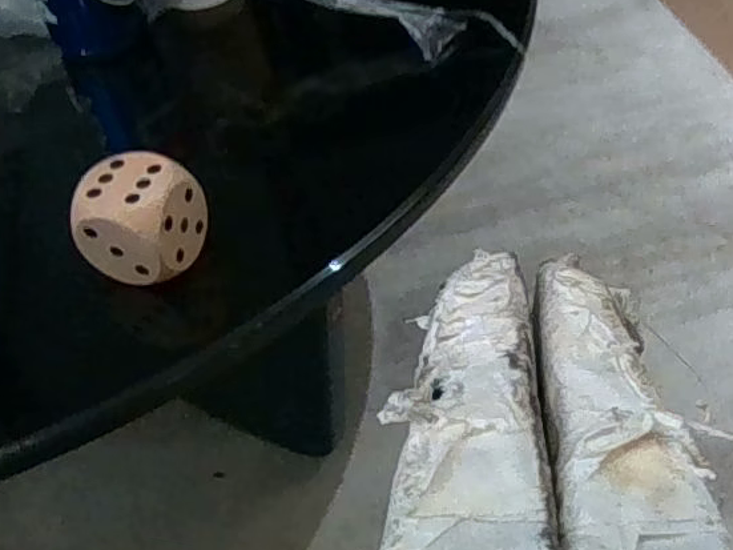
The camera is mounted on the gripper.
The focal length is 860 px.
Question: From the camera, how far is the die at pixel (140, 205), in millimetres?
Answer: approx. 402 millimetres

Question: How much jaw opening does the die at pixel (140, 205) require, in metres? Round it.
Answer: approx. 0.06 metres

